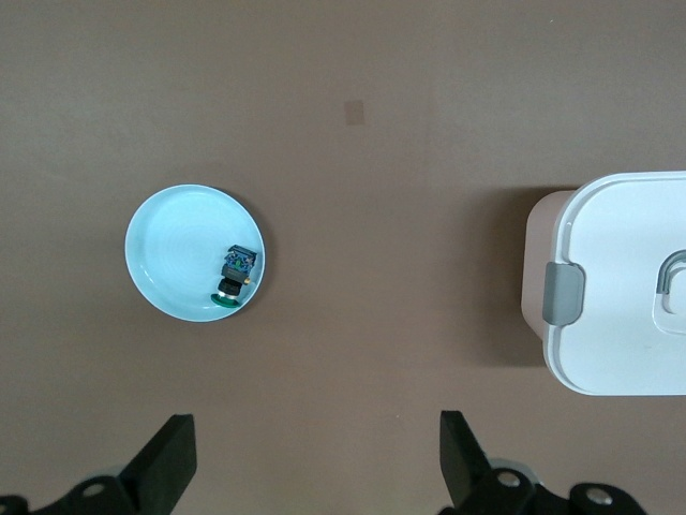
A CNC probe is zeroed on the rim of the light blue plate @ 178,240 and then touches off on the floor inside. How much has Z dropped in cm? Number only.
1.4

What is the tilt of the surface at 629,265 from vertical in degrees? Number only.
89

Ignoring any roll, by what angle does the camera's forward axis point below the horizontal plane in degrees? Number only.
79

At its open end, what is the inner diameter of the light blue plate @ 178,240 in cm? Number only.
17.4

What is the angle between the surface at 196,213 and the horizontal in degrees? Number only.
3

